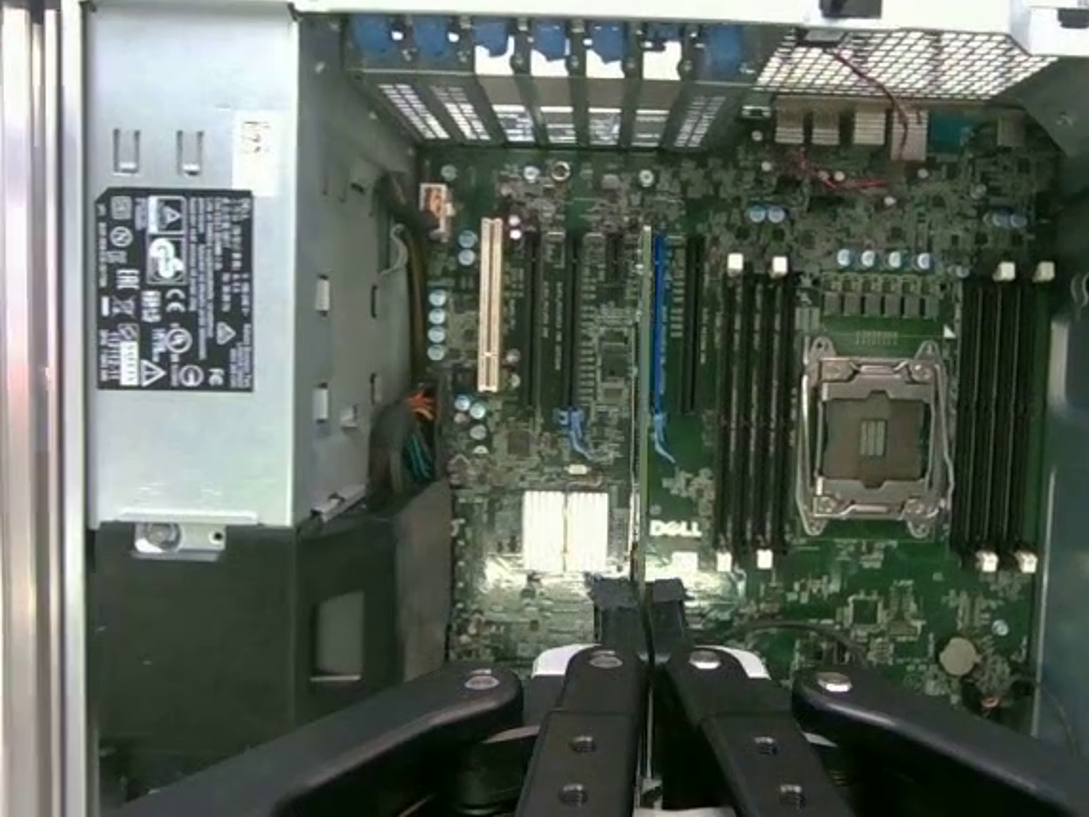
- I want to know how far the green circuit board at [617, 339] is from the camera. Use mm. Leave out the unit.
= 386
